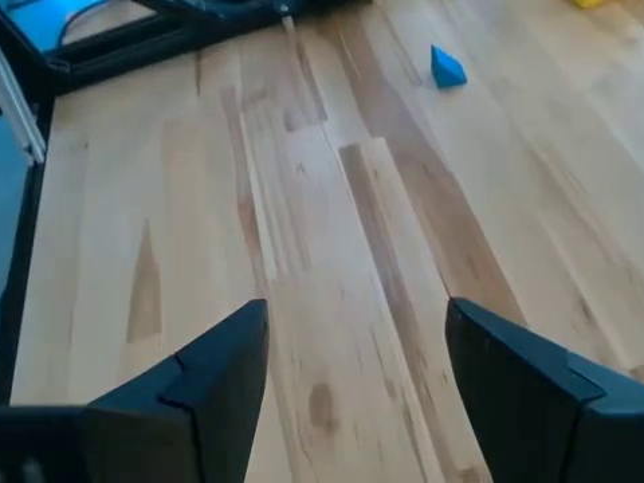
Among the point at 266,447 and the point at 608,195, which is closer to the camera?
the point at 266,447

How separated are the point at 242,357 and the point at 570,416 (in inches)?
2.11

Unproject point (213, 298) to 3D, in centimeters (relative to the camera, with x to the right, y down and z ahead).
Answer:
(-9.0, 4.7, 36.3)

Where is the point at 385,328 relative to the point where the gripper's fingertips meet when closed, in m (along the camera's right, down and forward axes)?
(0.037, 0.045, 0.213)

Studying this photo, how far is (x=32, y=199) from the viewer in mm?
464

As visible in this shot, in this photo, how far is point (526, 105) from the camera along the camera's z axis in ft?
1.300

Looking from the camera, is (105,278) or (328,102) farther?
(328,102)

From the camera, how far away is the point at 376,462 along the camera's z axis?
0.920ft

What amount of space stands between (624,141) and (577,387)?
37.8cm

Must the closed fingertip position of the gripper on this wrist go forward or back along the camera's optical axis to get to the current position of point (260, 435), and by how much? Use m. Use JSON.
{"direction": "forward", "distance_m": 0.194}

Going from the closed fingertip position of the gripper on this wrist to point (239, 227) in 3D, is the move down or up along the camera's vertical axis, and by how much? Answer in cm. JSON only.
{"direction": "up", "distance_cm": 3.1}

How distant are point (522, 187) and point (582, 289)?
0.095 meters

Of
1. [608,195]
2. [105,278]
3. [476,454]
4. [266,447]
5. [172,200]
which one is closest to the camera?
[476,454]

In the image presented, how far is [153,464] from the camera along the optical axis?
49mm

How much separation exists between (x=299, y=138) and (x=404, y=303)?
198 millimetres

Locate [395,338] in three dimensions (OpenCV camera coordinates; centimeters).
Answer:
(5.3, 7.1, 31.7)

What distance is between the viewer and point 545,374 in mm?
67

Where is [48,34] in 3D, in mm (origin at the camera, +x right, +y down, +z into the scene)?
(-372, -283, 589)

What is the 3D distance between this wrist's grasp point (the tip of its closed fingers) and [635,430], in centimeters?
6.5

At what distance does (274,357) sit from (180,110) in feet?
1.010

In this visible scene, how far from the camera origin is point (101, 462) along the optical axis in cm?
4.0

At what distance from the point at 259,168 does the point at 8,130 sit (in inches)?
13.84

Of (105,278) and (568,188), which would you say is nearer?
(568,188)

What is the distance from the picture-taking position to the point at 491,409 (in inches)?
3.25

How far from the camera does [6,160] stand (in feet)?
1.656

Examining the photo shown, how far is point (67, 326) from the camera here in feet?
1.237

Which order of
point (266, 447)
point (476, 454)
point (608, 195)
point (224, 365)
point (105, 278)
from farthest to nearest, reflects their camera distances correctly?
point (105, 278)
point (608, 195)
point (266, 447)
point (476, 454)
point (224, 365)
